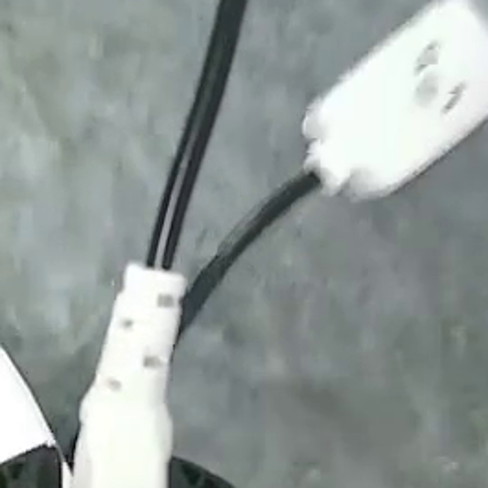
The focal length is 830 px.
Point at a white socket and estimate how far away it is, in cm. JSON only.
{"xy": [411, 87], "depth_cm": 20.7}
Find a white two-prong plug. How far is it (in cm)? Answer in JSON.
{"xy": [116, 457], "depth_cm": 11.4}
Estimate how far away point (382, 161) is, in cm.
20.7
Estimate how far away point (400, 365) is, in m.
0.23
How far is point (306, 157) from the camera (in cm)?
22.3
